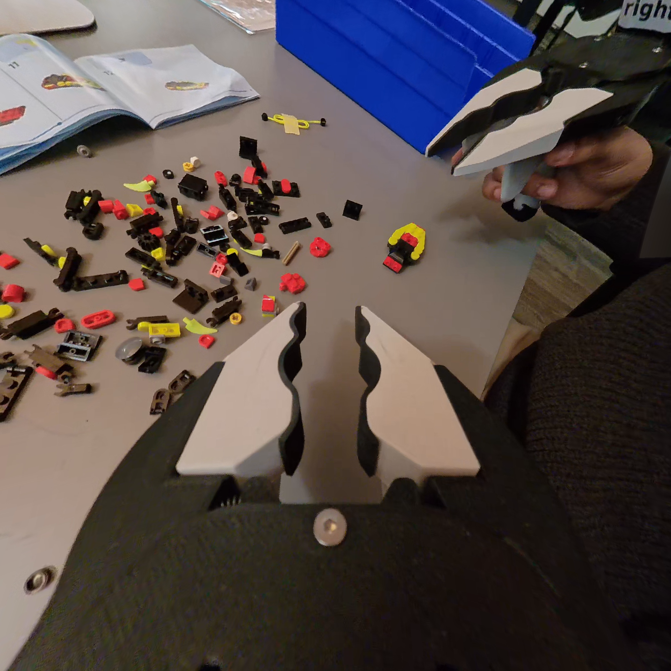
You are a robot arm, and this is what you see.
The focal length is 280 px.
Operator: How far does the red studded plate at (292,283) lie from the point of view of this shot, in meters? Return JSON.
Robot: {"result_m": 0.211}
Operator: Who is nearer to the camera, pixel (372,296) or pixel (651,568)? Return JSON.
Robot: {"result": "pixel (651,568)"}
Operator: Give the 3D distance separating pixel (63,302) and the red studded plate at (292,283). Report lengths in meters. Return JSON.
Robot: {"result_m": 0.139}
